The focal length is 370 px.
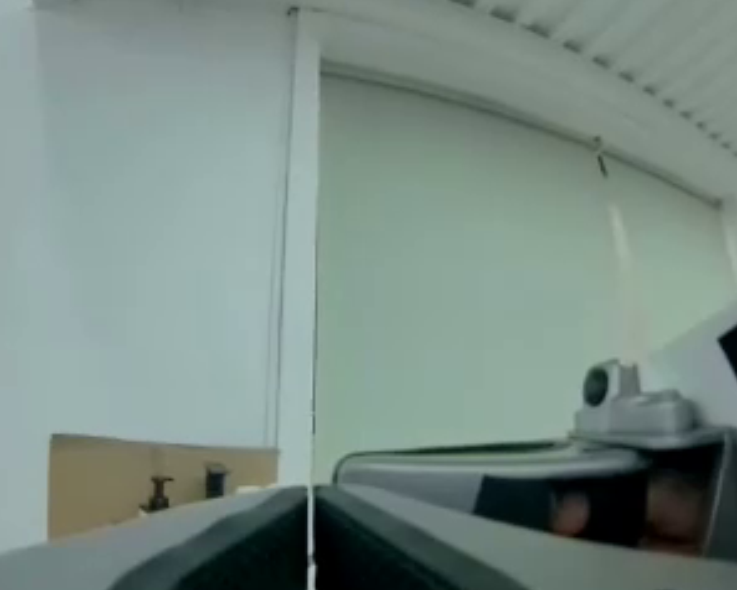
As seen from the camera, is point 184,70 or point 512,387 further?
point 512,387

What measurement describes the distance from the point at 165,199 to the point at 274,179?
343mm

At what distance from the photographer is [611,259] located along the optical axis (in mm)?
1865

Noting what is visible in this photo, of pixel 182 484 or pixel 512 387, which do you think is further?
pixel 512 387

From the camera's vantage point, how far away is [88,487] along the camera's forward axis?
2.300ft

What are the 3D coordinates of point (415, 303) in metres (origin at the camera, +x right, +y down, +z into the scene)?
(0.171, 0.031, 1.359)

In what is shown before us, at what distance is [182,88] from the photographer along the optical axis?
3.595 ft

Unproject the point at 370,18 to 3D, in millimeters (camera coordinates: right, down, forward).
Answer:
(47, -1195, 1416)

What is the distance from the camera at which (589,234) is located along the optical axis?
1836mm

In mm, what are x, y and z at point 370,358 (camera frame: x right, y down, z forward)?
(11, 211, 1240)

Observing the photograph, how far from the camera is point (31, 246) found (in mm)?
803

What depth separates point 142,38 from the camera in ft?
3.591

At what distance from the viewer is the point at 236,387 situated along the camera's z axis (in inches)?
36.41

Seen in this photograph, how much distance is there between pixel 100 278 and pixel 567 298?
1829mm

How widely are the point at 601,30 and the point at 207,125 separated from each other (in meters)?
2.015

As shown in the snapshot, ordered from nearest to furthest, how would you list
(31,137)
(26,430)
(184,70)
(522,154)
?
(26,430) → (31,137) → (184,70) → (522,154)

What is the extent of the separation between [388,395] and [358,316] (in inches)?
11.22

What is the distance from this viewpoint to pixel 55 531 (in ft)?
2.089

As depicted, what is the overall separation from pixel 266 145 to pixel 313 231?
1.159ft

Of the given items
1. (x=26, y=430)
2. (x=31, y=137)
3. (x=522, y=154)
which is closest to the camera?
(x=26, y=430)

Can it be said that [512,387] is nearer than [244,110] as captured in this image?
No

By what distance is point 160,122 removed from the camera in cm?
103.7

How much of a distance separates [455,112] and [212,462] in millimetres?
1772
